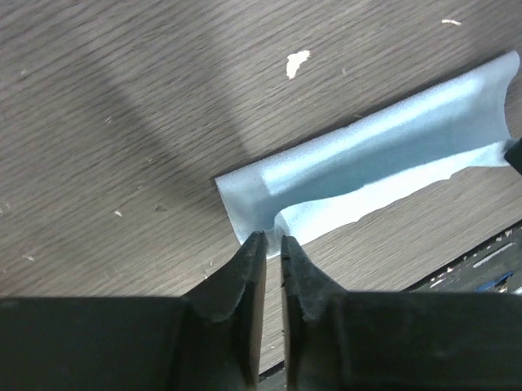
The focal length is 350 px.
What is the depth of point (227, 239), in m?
0.157
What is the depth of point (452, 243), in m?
0.239
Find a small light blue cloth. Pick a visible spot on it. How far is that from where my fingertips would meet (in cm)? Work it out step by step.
Where the fingertips would meet: at (271, 240), depth ≈ 14.9 cm
Small light blue cloth: at (307, 191), depth ≈ 15.4 cm
Ahead = object depth - fingertip depth = 15.4 - 14.9 = 0.5 cm
Right of the fingertips ≈ 1.5 cm
Down from the fingertips ≈ -2.1 cm
Distance = sqrt(ahead^2 + right^2 + down^2) = sqrt(0.5^2 + 1.5^2 + (-2.1)^2) = 2.6 cm
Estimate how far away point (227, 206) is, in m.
0.143
